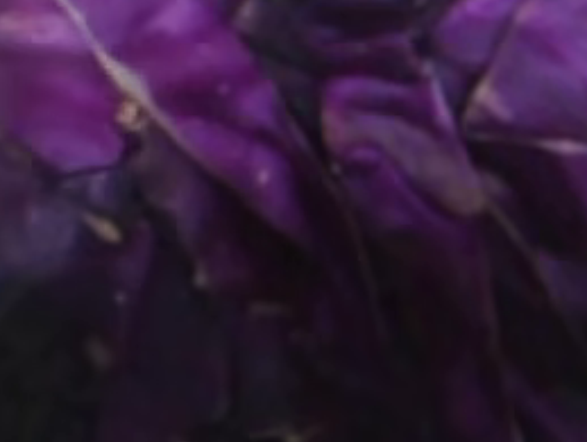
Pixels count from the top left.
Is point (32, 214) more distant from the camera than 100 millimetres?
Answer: yes
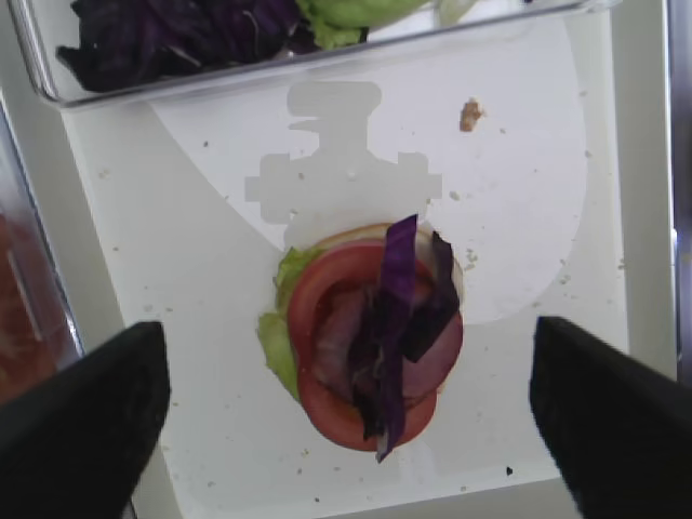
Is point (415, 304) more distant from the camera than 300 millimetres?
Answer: no
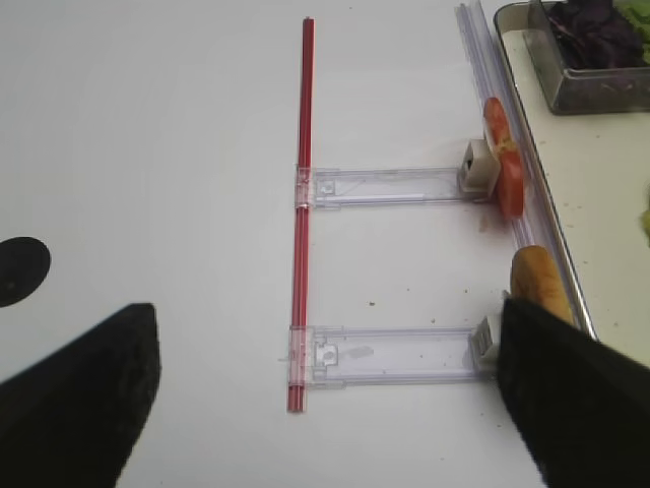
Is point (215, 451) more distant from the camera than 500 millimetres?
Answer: no
